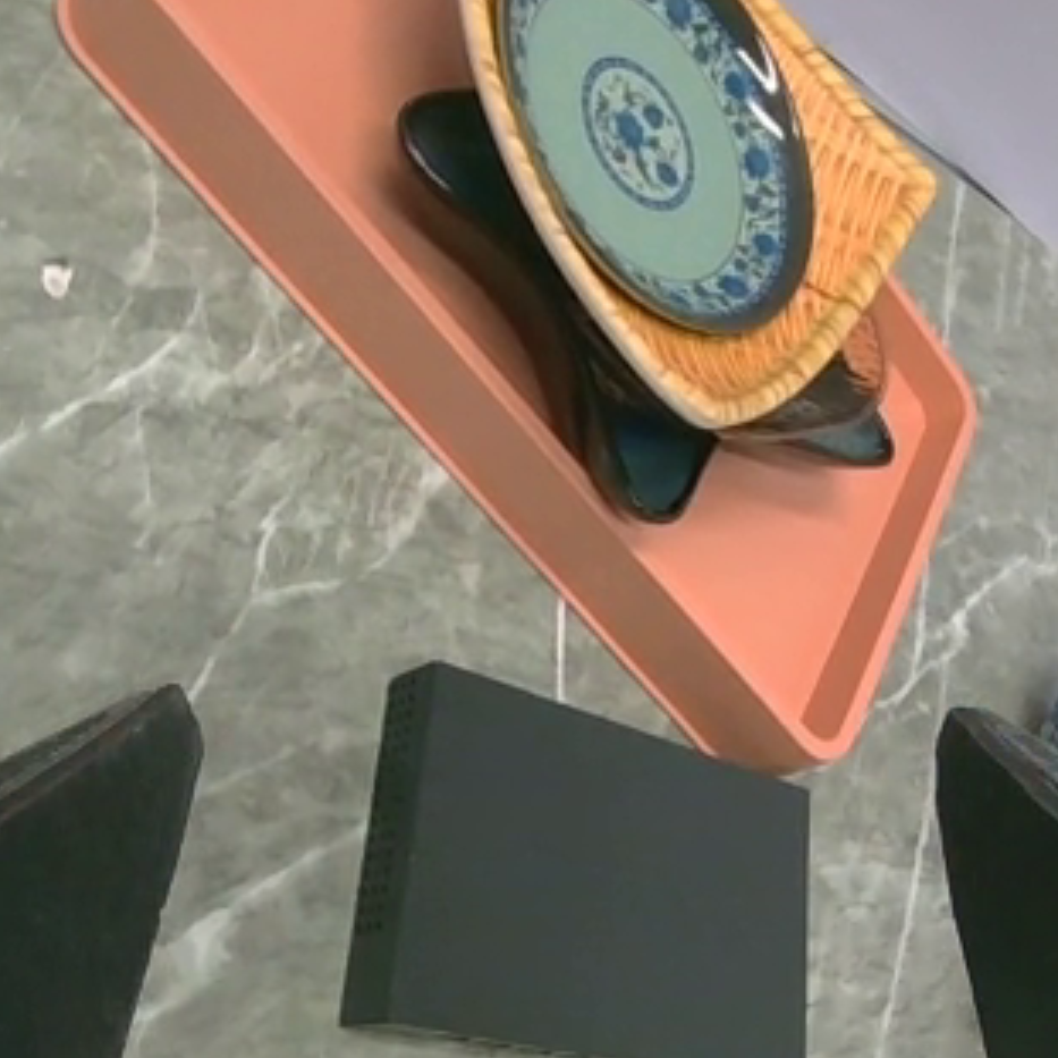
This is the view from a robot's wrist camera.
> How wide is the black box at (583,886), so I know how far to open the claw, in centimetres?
9.7 centimetres
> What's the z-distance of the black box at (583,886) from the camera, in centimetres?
39.2 centimetres
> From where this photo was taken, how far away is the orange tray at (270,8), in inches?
16.5 inches
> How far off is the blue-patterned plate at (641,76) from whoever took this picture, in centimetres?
45.6 centimetres
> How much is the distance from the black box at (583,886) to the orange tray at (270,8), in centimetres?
28.9 centimetres
